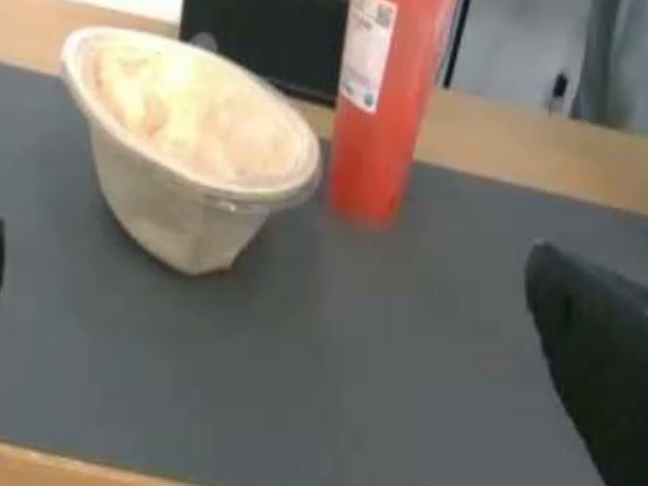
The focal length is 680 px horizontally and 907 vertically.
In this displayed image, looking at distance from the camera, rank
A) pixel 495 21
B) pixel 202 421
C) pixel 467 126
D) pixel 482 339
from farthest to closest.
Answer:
pixel 495 21, pixel 467 126, pixel 482 339, pixel 202 421

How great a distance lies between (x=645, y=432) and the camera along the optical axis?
11.2 cm

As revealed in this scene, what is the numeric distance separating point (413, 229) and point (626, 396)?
16.69 inches

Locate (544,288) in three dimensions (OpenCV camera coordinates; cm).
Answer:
(4.1, 0.7, 13.7)

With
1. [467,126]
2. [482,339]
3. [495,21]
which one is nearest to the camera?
[482,339]

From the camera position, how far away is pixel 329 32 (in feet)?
2.329

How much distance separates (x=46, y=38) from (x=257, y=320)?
0.420 metres

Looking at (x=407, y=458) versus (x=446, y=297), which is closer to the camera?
(x=407, y=458)

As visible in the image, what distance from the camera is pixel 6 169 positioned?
1.453 ft

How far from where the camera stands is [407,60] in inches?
19.01

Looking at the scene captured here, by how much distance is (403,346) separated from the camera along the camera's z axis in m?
0.413

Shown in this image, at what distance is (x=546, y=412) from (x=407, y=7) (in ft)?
0.692

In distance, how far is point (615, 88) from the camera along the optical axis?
4.851 ft

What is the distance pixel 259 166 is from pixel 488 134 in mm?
395

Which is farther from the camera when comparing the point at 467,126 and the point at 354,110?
the point at 467,126

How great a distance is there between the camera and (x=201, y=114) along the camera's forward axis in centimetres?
48.2

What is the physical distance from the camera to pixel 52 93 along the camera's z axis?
0.559 m

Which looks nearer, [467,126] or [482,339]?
[482,339]

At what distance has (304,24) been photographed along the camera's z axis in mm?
707

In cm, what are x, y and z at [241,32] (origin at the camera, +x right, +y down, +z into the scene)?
(-8.9, -16.7, 71.7)

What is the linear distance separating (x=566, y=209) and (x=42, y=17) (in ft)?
1.828

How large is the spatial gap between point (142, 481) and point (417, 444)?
140 millimetres

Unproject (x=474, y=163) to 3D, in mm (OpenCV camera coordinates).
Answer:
(142, -58, 697)
